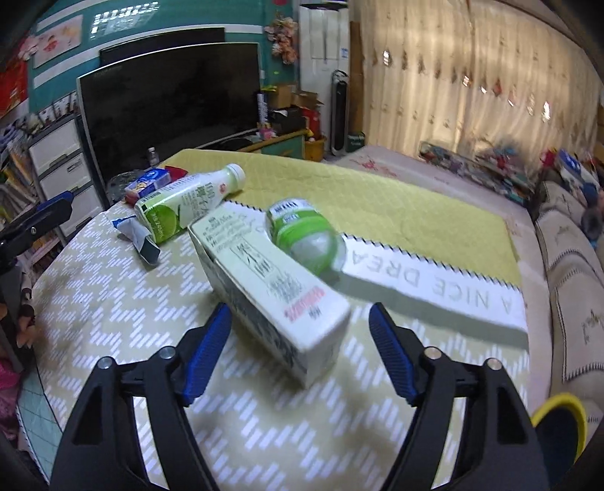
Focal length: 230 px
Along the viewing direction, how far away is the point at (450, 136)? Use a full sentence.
From the viewpoint of this photo, the point at (450, 136) is 196.0 centimeters away.
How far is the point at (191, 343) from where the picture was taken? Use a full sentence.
The distance between the lens and the point at (191, 343) is 7.9 centimeters.
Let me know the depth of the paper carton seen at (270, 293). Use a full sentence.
From where the picture was taken, the paper carton seen at (270, 293) is about 11.0 centimeters away.
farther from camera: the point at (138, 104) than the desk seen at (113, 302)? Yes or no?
Yes
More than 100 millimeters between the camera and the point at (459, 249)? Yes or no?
Yes
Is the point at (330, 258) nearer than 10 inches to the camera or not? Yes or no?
Yes
